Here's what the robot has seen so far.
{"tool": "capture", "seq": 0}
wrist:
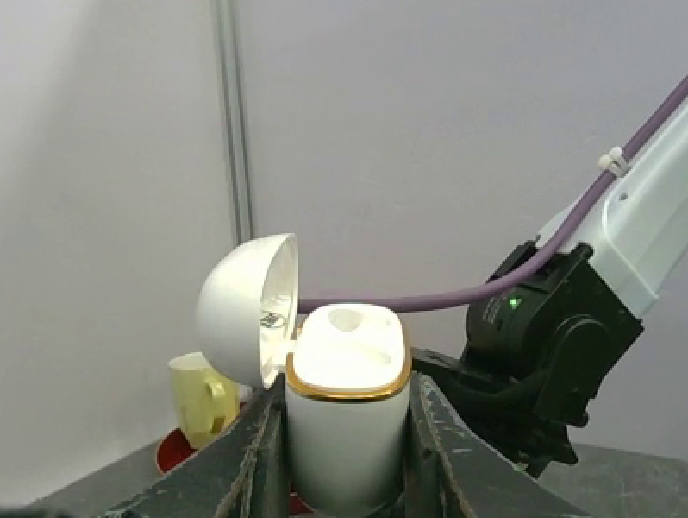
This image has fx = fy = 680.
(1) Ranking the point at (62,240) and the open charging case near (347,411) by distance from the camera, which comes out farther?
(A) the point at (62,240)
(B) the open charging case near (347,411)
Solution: (A) the point at (62,240)
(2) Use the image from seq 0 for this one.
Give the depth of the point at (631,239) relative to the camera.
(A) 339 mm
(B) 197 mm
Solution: (A) 339 mm
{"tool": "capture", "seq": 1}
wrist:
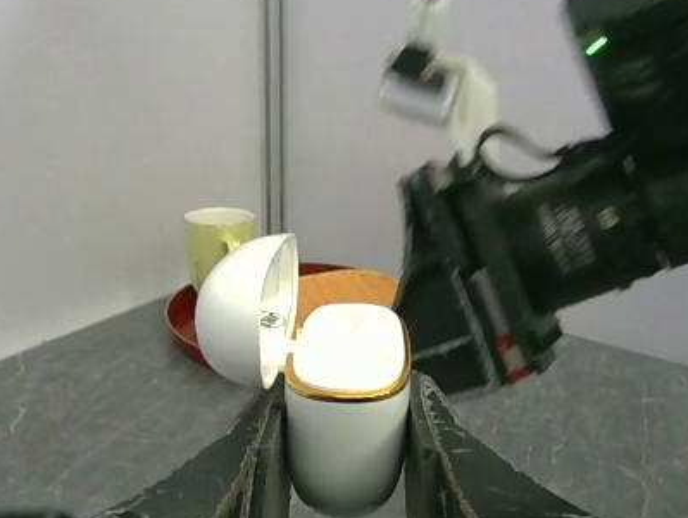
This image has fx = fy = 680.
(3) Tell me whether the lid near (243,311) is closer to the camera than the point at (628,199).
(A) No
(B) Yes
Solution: (B) Yes
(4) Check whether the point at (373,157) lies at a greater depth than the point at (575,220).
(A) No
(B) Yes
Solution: (B) Yes
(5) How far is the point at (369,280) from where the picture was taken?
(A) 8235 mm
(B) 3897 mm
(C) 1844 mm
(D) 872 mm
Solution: (D) 872 mm
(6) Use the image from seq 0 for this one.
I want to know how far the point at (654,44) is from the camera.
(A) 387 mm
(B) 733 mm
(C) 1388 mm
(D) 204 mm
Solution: (B) 733 mm
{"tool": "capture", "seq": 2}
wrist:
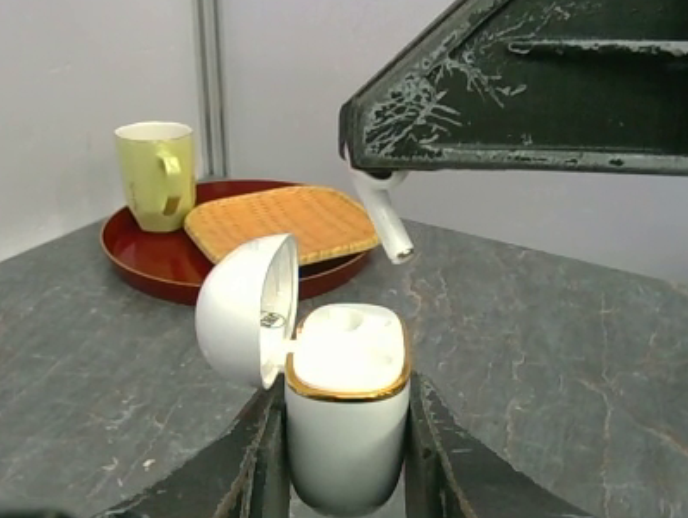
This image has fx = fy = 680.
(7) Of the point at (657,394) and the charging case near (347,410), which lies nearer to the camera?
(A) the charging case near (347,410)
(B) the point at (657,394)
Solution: (A) the charging case near (347,410)
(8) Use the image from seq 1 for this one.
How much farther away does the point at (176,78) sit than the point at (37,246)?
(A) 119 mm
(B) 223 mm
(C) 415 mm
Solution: (A) 119 mm
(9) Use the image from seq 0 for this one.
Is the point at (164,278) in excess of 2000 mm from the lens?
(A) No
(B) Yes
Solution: (A) No
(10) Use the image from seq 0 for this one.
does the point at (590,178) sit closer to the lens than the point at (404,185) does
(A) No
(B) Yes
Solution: (B) Yes
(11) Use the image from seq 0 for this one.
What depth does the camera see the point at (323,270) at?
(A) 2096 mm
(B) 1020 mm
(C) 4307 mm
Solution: (B) 1020 mm
